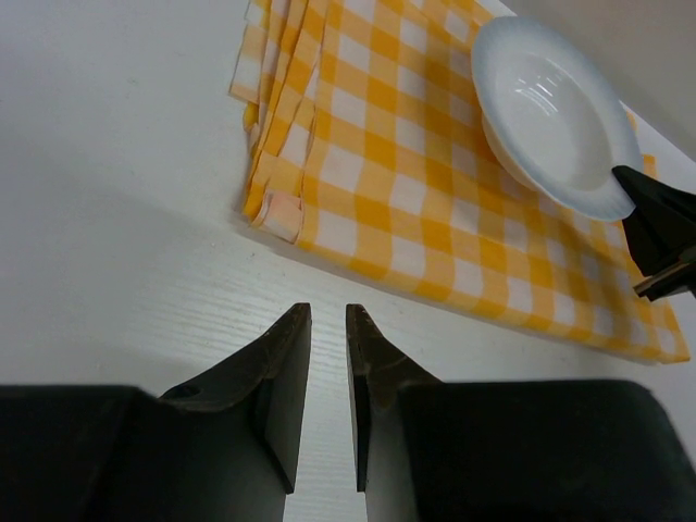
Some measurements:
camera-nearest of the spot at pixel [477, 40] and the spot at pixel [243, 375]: the spot at pixel [243, 375]
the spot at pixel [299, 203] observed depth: 24.3 centimeters
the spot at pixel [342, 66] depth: 29.2 centimeters
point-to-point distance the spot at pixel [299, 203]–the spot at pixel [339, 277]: 5.4 centimeters
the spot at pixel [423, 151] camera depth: 31.1 centimeters
